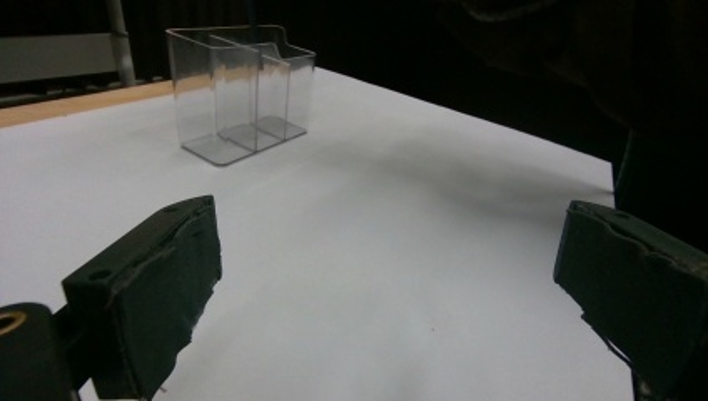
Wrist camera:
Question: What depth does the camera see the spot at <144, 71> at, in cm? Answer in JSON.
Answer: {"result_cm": 211.5}

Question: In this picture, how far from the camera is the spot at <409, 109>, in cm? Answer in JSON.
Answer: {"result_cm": 54.0}

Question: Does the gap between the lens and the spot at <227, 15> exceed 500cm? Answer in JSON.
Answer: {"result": false}

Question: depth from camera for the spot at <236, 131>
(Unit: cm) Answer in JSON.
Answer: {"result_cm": 32.0}

